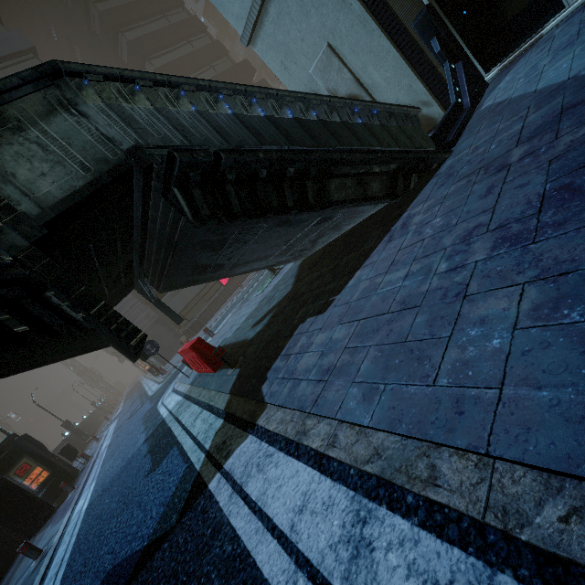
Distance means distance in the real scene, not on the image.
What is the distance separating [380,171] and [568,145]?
2.45 meters

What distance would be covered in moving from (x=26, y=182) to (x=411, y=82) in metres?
9.28

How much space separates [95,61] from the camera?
29938 mm

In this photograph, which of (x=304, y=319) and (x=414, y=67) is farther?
(x=414, y=67)

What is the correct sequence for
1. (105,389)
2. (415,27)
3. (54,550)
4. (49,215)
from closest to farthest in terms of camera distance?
1. (49,215)
2. (415,27)
3. (54,550)
4. (105,389)

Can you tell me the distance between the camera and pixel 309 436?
2.61m

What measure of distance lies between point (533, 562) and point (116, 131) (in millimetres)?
4467

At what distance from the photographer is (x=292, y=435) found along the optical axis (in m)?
2.83

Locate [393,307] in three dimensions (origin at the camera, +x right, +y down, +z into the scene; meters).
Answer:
(1.05, 0.16, 3.03)

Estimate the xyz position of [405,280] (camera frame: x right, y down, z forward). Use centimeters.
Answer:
(126, -14, 325)

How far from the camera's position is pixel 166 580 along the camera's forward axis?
2738 mm

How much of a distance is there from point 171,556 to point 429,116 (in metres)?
10.9

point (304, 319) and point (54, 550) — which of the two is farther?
point (54, 550)

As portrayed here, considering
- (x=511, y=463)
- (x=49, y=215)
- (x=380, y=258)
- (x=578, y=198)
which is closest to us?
(x=511, y=463)

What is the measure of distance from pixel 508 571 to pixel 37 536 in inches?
653

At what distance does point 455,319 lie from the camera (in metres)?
2.21

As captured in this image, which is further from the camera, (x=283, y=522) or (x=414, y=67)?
(x=414, y=67)

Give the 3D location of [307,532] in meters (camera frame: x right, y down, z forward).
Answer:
(0.10, 1.58, 1.93)

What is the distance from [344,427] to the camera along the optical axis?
235 centimetres

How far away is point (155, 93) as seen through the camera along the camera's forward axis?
134 inches

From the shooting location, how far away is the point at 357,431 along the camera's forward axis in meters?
2.20

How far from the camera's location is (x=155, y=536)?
3564mm

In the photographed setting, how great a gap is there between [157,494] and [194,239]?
398 cm
